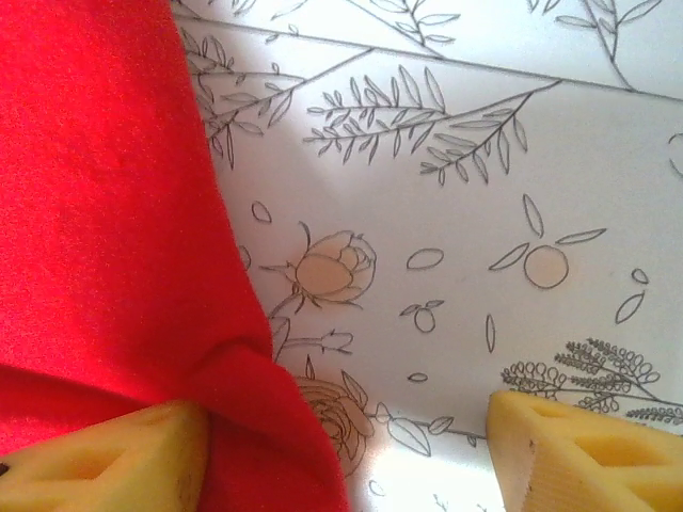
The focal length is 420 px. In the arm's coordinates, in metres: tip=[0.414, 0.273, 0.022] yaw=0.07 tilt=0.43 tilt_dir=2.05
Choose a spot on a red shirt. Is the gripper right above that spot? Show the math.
Red shirt: pixel (107, 236)
Spot straight below the gripper: (354, 404)
Offset right in the image ≈ -0.055 m
Offset up in the image ≈ 0.041 m
Image right, in the arm's axes = (cos(yaw), sin(yaw)) = (cos(0.07), sin(0.07)) = (0.998, 0.070)
Image up, in the arm's axes = (-sin(yaw), cos(yaw)) = (-0.070, 0.998)
Move = offset right × image right + offset up × image up = -0.055 × (0.998, 0.070) + 0.041 × (-0.070, 0.998) = (-0.058, 0.037) m
New position = tip + move = (0.414, 0.273) + (-0.058, 0.037) = (0.356, 0.310) m
Distance to move = √((-0.058)² + 0.037²) = 0.069 m
Lined up (within 0.02 m)? 0.069 ≥ 0.02, so no
